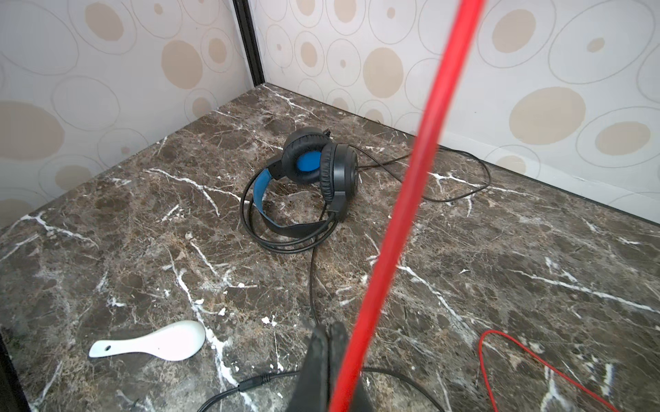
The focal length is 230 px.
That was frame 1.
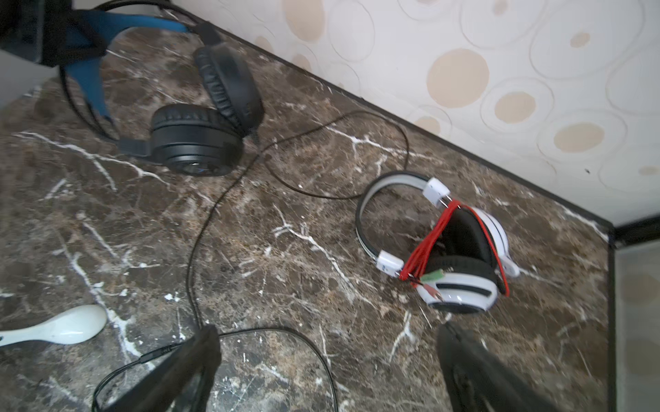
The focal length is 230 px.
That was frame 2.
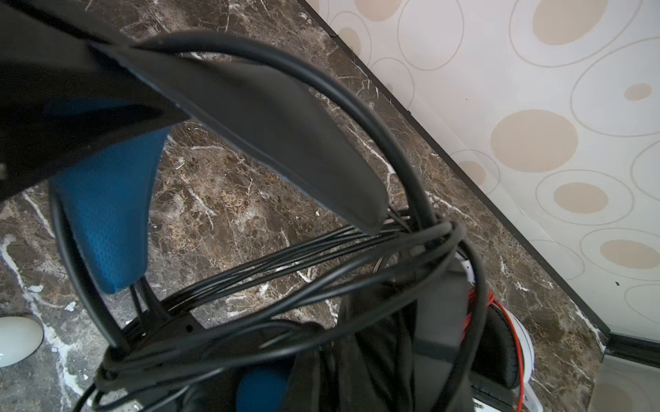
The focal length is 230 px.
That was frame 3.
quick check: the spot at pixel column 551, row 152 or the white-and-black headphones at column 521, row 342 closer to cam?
white-and-black headphones at column 521, row 342
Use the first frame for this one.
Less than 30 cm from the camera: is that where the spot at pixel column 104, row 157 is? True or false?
False.
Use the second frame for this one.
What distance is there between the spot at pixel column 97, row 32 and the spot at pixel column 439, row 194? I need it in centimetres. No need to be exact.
47
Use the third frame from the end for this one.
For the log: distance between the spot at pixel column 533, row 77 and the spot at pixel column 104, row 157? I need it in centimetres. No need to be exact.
91
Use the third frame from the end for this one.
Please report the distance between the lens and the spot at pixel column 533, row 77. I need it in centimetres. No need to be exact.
41
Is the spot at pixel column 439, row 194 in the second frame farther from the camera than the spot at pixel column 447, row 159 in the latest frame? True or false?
False.
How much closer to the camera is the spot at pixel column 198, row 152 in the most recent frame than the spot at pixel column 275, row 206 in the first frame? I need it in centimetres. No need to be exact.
11
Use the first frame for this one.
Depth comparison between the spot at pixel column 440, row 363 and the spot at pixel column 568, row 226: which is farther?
spot at pixel column 568, row 226
